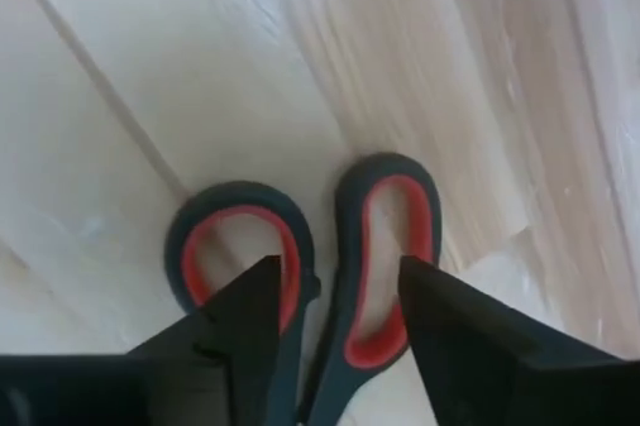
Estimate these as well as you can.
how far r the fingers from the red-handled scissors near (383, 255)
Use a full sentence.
The distance from the fingertips to the red-handled scissors near (383, 255) is 2 centimeters.
